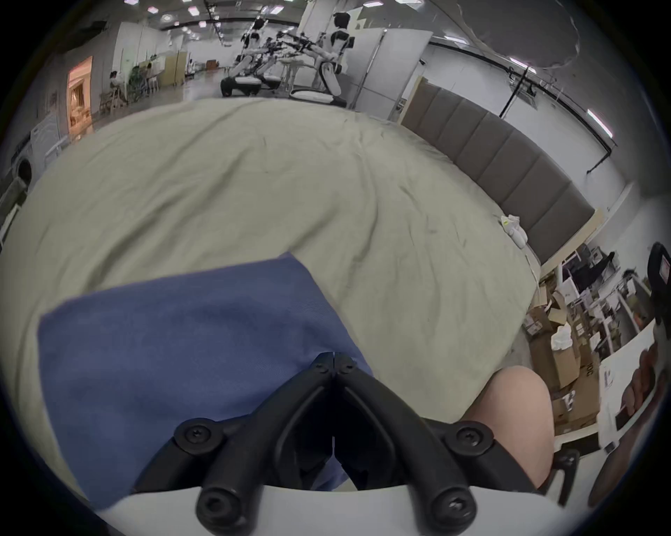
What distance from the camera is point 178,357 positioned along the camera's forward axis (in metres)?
0.09

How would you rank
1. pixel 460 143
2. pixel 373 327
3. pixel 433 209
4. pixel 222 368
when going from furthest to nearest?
pixel 460 143 > pixel 433 209 > pixel 373 327 > pixel 222 368

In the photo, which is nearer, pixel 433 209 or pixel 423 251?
pixel 423 251

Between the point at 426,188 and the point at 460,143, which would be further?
the point at 460,143

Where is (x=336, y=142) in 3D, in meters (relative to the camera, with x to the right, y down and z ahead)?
(0.002, -0.281, 0.384)

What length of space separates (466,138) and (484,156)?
134 mm

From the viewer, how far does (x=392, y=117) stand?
2.15 m

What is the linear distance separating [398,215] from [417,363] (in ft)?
0.66

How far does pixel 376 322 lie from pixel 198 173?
0.28 metres

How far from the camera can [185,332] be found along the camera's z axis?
0.340 feet

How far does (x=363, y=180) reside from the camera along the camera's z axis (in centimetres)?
30.2

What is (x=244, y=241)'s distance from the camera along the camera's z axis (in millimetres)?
164

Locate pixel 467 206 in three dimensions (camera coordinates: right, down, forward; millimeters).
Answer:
(347, -165, 436)

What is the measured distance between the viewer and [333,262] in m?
0.18

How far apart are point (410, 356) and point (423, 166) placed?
54.1 centimetres

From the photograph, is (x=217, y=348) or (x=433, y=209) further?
(x=433, y=209)

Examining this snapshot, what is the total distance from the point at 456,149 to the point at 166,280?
1124mm

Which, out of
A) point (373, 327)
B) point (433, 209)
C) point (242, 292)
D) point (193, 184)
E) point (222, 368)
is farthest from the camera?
point (433, 209)

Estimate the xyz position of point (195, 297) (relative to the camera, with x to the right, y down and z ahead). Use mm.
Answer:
(-100, 20, 118)

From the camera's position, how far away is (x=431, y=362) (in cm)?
15.5

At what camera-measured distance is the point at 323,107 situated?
0.66 m

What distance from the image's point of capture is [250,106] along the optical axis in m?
0.46

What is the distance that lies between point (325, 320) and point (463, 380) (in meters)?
0.16
